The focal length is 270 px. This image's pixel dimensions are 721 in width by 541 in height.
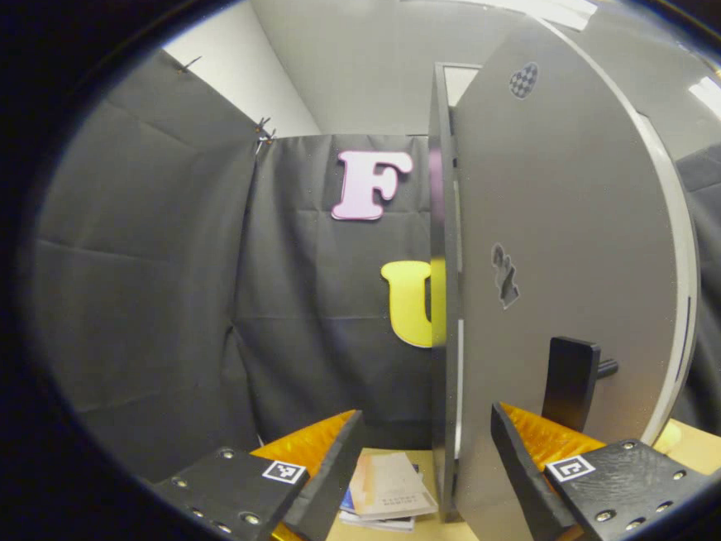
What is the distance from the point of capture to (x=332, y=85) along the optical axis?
1.74 m

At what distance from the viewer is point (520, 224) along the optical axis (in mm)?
194

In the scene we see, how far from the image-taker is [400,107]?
2.03 m

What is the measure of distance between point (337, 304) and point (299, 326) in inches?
6.09

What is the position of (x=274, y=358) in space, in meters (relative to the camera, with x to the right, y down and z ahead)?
(-0.304, 0.326, 0.816)

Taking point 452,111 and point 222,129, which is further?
point 222,129

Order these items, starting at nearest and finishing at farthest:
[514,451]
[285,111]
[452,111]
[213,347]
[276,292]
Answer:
[514,451] → [452,111] → [213,347] → [276,292] → [285,111]

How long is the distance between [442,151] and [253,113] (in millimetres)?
1507

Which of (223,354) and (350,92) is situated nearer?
(223,354)

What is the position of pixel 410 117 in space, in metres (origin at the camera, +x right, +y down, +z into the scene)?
(0.394, -1.710, 2.154)

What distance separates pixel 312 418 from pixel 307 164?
3.514 feet

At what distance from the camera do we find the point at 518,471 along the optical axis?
57 mm

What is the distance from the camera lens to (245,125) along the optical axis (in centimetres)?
92.1

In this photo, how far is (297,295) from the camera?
0.87m

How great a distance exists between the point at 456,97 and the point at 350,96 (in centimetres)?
213.0

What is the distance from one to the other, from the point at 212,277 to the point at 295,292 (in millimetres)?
291

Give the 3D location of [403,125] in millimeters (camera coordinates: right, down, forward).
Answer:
(354, -1684, 2301)

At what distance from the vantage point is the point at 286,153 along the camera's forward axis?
3.274 ft

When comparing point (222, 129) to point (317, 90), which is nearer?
point (222, 129)

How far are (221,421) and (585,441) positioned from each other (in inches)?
34.84

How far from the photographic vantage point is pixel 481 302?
267 mm

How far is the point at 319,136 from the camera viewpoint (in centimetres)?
101.5

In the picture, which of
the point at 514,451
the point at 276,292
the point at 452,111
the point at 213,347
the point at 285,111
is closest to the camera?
the point at 514,451
